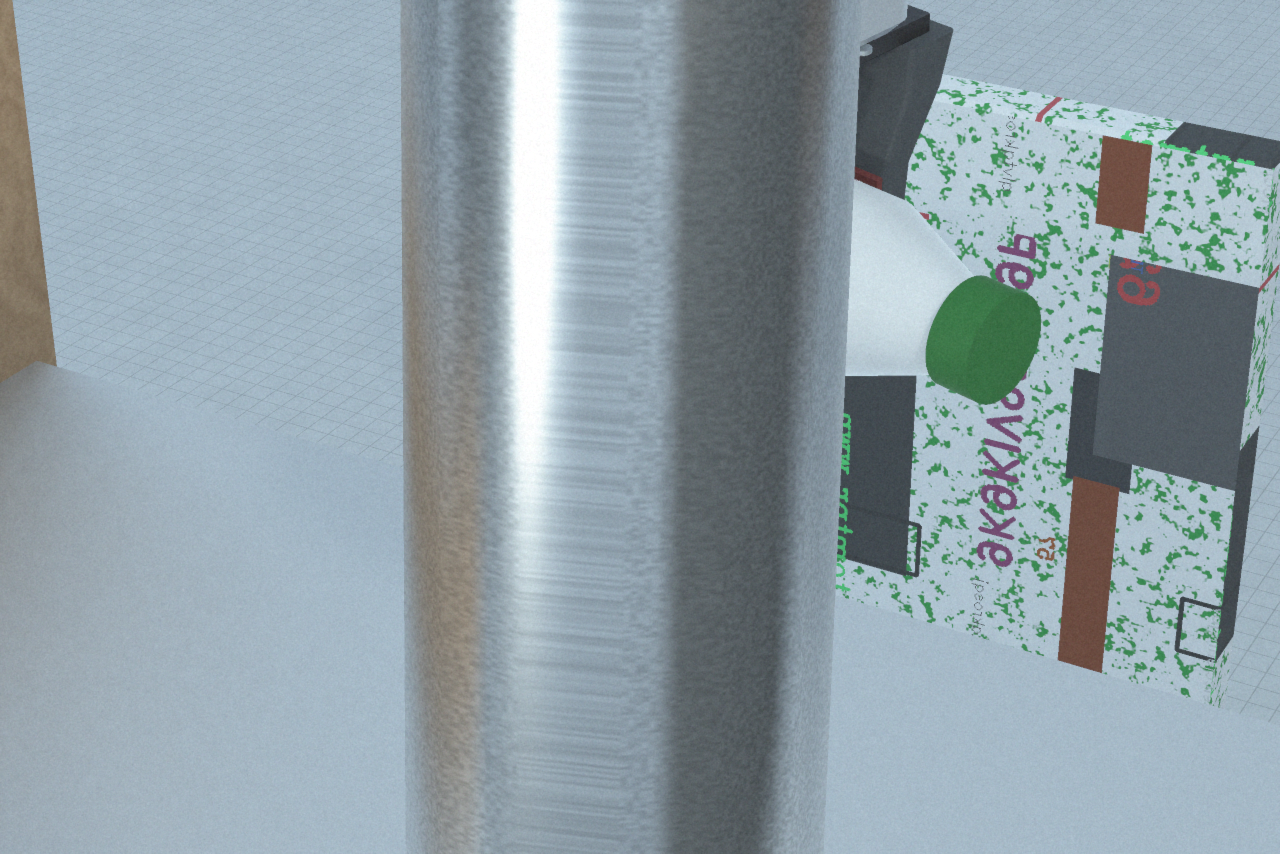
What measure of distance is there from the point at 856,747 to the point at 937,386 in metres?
1.13

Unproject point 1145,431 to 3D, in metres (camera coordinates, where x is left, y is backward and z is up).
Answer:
(-0.362, -1.955, -0.003)

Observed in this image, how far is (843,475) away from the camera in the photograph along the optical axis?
2108 mm

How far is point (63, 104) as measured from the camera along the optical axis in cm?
376.8

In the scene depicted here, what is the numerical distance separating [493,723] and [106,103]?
3.53m

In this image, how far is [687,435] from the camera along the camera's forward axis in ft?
1.10

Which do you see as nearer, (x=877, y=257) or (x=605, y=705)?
(x=605, y=705)

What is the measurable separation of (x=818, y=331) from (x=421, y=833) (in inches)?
3.49

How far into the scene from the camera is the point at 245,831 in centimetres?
88.2

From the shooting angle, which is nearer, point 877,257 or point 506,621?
point 506,621

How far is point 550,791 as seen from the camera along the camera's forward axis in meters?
0.35

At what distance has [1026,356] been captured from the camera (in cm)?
69.2

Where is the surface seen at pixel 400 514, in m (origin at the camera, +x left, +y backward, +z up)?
(0.093, -1.055, -0.034)

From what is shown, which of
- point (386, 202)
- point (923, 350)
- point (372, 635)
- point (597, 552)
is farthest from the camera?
point (386, 202)

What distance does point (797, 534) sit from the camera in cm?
34.9

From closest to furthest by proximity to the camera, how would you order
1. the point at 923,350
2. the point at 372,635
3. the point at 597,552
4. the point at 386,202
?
1. the point at 597,552
2. the point at 923,350
3. the point at 372,635
4. the point at 386,202

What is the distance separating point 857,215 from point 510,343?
36.9 cm

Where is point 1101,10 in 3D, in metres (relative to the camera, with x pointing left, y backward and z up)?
(-0.689, -4.074, 0.622)

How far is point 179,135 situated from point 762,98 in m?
3.42

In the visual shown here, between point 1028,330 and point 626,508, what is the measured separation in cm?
36.7

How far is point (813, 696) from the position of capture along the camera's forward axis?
0.36 metres

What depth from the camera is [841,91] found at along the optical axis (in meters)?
0.34

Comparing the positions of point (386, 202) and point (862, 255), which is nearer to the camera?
point (862, 255)
